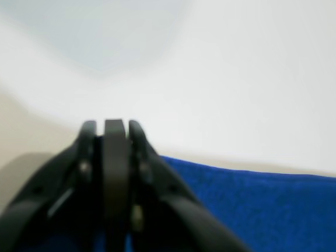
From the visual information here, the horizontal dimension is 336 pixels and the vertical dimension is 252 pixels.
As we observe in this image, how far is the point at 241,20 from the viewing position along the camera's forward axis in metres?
0.211

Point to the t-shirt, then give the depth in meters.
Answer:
(312, 236), 0.195 meters

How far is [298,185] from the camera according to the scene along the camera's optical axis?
198 millimetres

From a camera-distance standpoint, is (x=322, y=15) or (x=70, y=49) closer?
(x=70, y=49)

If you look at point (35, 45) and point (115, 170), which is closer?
point (115, 170)

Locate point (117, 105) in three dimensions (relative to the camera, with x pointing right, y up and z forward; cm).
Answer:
(-2.9, 1.2, 17.8)

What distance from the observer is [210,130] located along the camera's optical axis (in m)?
0.192

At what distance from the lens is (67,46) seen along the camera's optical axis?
6.92 inches

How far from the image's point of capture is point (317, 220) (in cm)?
19.8

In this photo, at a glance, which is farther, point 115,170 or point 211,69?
point 211,69

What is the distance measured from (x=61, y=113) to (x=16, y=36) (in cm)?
4.9

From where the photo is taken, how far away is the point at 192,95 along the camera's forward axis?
0.631ft

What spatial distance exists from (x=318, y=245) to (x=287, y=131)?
0.224ft

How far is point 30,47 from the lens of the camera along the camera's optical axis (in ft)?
0.556

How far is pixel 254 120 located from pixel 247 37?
51 mm

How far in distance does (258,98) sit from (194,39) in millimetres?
52

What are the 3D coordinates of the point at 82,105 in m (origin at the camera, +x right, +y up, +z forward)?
(-0.048, 0.012, 0.172)

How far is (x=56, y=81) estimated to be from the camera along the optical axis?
17.1 centimetres
